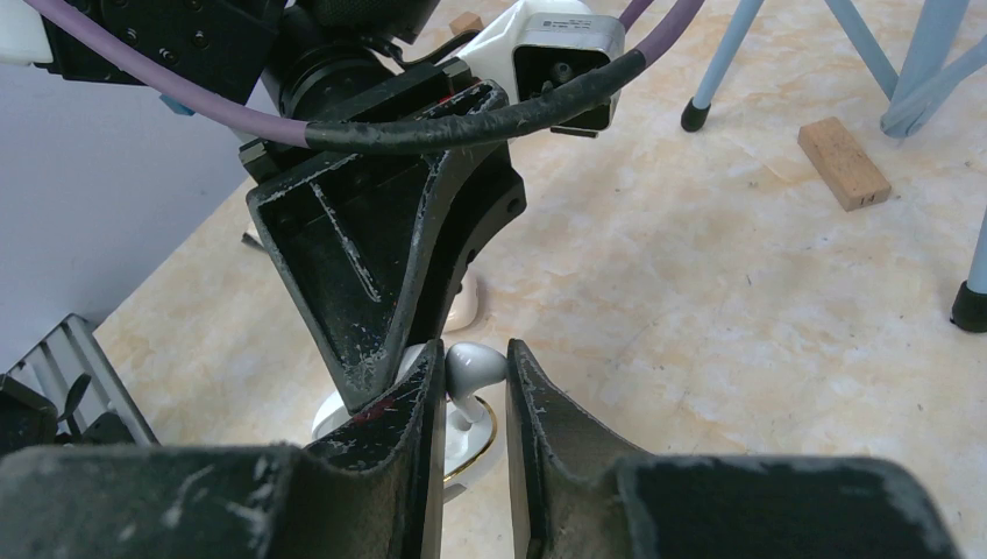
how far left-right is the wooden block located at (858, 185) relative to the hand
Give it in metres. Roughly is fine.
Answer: Just about 0.25 metres to the right.
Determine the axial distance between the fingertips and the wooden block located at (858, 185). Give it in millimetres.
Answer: 180 millimetres or so.
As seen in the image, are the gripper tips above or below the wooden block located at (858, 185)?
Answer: The gripper tips appear below the wooden block located at (858, 185) in the image.
